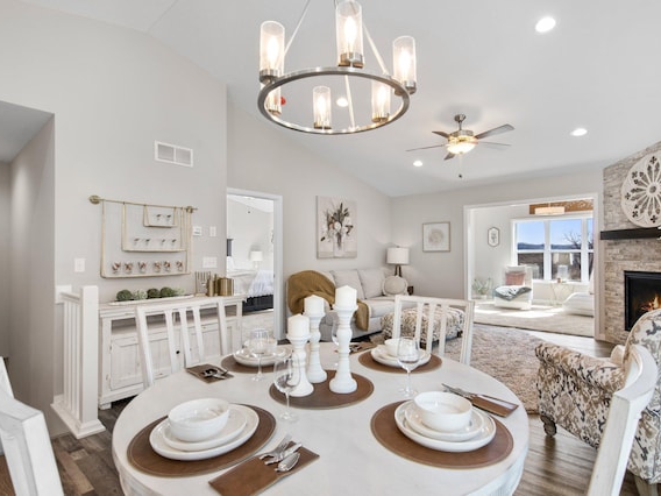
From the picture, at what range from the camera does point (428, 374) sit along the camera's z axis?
1.51 metres

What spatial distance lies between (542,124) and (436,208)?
2813 mm

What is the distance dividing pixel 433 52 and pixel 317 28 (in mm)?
1064

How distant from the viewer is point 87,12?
3.09m

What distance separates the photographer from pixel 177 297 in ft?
11.4

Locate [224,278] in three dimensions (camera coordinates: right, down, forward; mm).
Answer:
(-1065, 309, 3657)

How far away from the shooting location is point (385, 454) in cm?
93

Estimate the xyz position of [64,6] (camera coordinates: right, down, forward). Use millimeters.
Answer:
(-2153, -1958, 2987)

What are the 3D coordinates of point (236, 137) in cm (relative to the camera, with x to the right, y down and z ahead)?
(-120, -142, 469)

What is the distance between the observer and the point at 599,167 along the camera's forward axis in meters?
4.90

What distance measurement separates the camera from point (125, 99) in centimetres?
336

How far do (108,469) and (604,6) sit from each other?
4450 mm

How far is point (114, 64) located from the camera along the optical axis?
3302 millimetres

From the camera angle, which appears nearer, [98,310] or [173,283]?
[98,310]

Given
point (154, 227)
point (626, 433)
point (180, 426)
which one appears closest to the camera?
point (626, 433)

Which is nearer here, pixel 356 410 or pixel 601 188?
pixel 356 410

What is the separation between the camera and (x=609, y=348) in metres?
4.54

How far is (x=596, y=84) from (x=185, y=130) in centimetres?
399

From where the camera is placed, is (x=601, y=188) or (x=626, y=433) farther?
(x=601, y=188)

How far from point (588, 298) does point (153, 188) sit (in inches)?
293

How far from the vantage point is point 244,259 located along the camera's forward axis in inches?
342

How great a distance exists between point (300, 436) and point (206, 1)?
3451 millimetres

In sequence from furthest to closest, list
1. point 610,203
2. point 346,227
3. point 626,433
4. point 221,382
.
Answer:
point 346,227 > point 610,203 > point 221,382 > point 626,433
